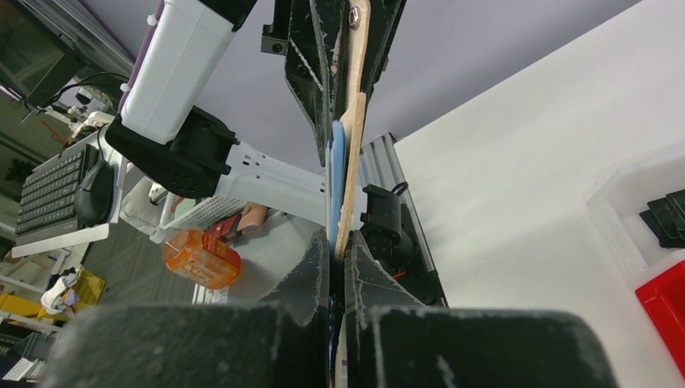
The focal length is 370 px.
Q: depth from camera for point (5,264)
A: Approximately 145.1 in.
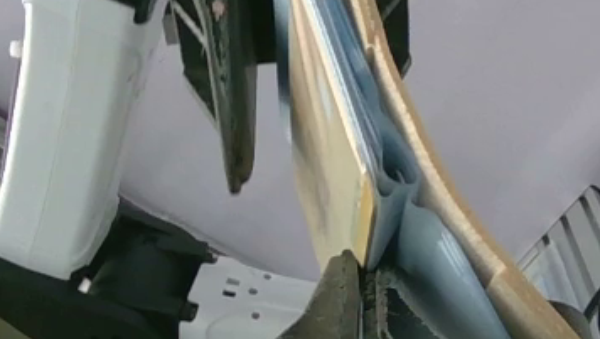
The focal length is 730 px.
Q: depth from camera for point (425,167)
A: Approximately 4.8 in.
